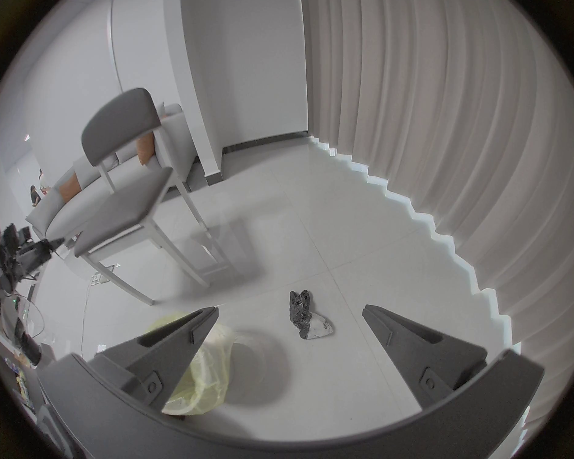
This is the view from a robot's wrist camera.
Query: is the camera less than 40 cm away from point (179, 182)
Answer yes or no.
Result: No.
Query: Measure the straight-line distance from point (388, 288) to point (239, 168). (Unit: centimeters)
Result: 148.9 cm.
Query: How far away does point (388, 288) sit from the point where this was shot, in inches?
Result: 21.9 in.
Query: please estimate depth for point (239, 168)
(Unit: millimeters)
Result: 1431 mm.
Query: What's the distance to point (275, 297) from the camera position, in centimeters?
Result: 59.2 cm.
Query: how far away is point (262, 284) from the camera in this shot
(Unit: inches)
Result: 24.9 in.
